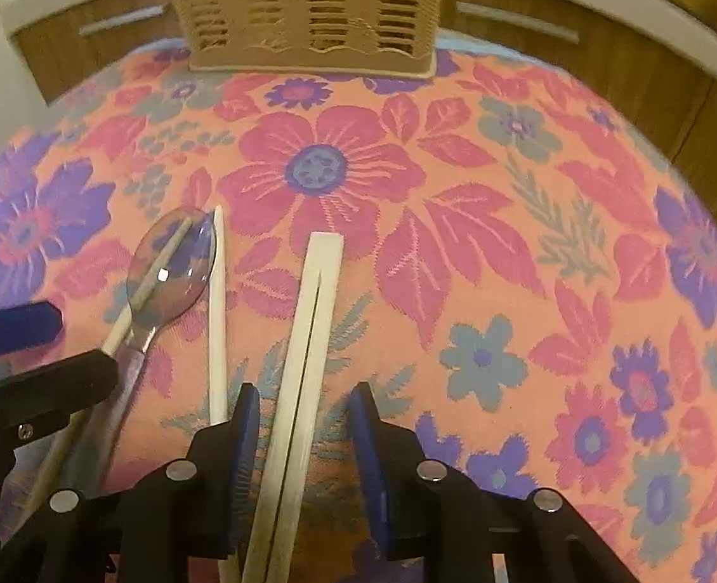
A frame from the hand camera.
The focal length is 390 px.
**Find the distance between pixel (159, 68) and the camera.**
25.2 centimeters

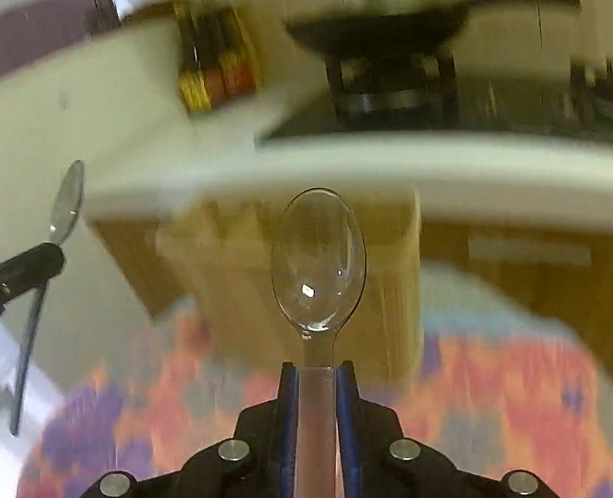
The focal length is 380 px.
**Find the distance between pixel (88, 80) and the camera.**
59.7 centimeters

